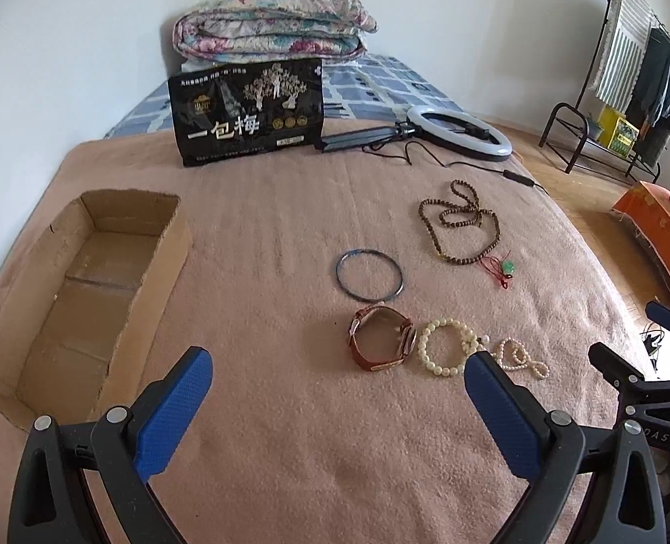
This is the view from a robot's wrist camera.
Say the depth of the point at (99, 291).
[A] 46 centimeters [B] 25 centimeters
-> [B]
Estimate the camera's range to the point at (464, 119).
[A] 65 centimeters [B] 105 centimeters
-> [A]
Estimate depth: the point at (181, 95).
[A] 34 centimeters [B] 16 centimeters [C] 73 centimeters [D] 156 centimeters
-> [A]
